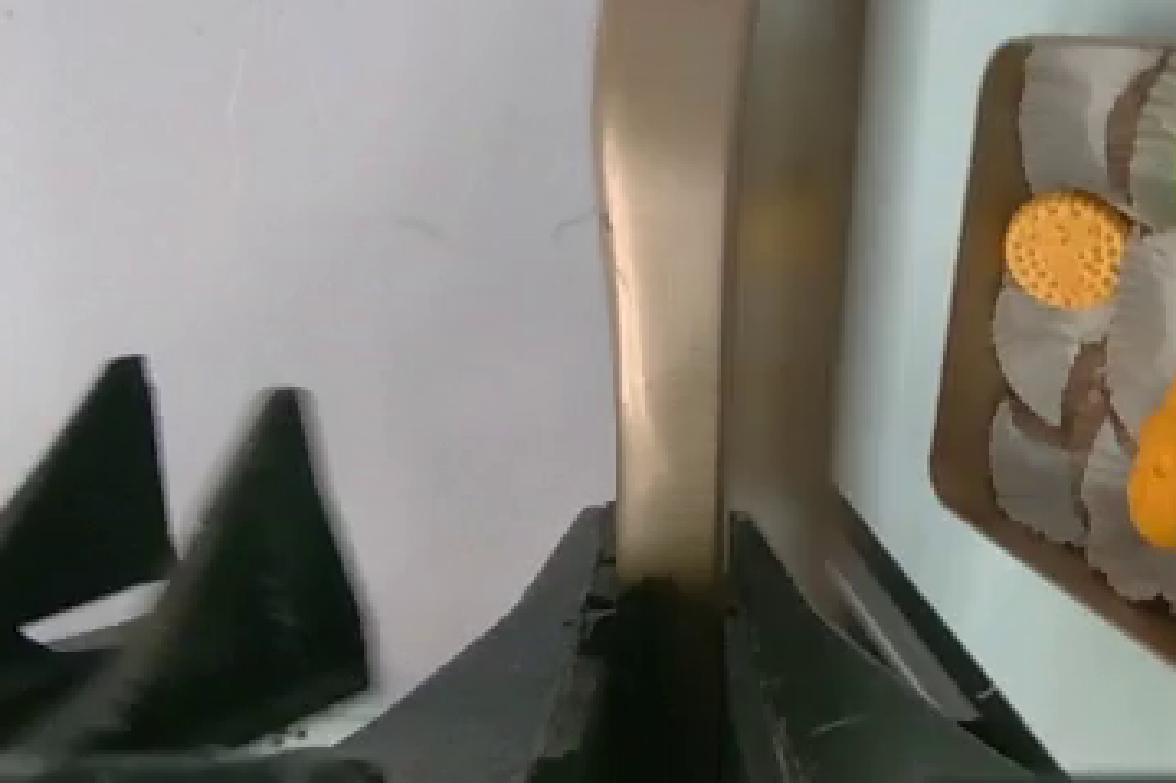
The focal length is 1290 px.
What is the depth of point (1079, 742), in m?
0.516
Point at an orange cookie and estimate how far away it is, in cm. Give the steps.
Location: (1066, 240)
Endpoints: (1047, 302), (1079, 195)
Apparent size = √((1079 − 1047)² + (302 − 195)²) = 112 px
Physical size ≈ 4.3 cm
Distance from the camera = focal length × physical size ÷ apparent size = 1290 × 4.3 ÷ 112 = 49.5 cm
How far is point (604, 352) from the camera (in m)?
0.886
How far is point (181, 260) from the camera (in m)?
0.777
